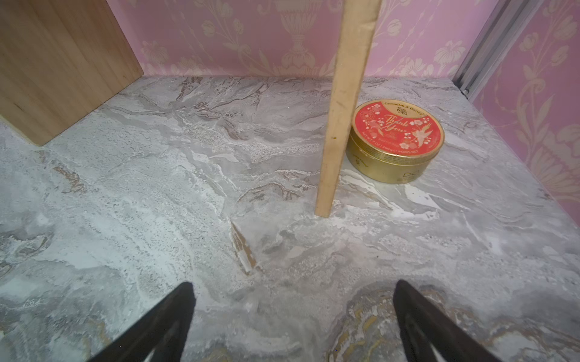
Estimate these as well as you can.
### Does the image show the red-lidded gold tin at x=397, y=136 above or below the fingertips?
Above

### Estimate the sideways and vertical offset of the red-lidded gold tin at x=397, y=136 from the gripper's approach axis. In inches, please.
Right by 4.4 in, up by 1.1 in

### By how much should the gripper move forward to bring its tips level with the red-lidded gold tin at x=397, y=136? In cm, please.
Roughly 14.9 cm

